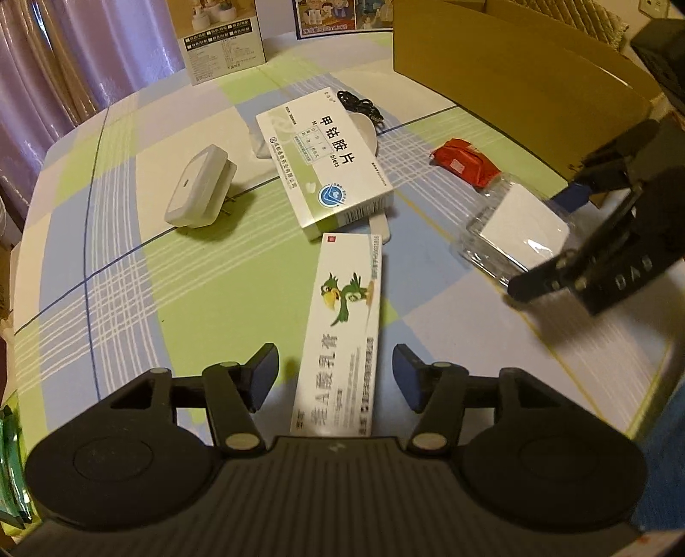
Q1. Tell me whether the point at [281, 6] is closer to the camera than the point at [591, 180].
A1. no

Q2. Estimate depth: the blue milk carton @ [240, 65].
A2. This image doesn't seem to have a blue milk carton in it.

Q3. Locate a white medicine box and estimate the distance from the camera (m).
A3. [325, 167], 0.225 m

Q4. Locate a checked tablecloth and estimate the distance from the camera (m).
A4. [180, 274], 0.228 m

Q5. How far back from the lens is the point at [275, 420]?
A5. I'd say 0.171 m.

